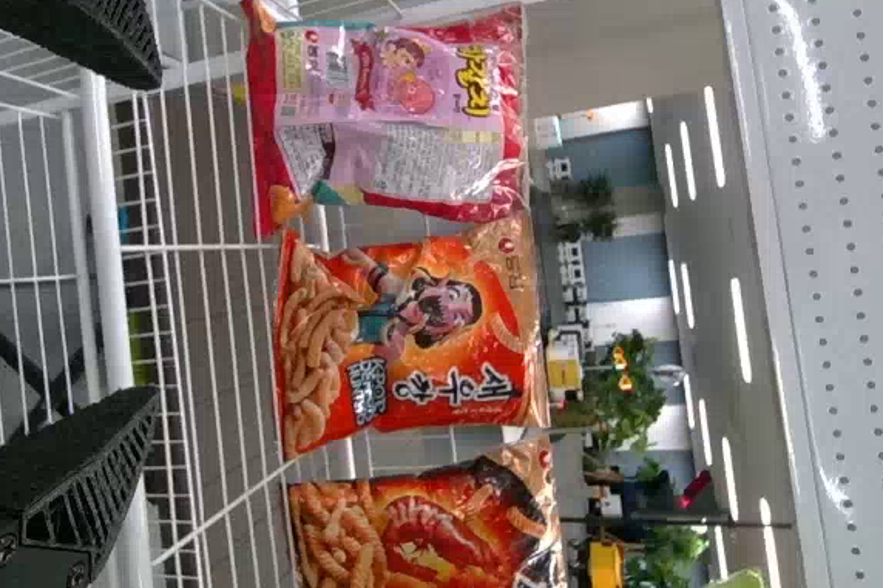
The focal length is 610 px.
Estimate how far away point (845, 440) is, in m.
0.414
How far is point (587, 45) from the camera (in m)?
1.463
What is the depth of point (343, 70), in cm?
43.6
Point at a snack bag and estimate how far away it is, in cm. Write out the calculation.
Location: (454, 539)
Opposite edges: (297, 557), (558, 524)
Size in pixels = √((558 − 297)² + (557 − 524)²) = 263 px
Actual size ≈ 19.4 cm
Depth = focal length × actual size ÷ size in pixels = 610 × 19.4 ÷ 263 = 45.0 cm
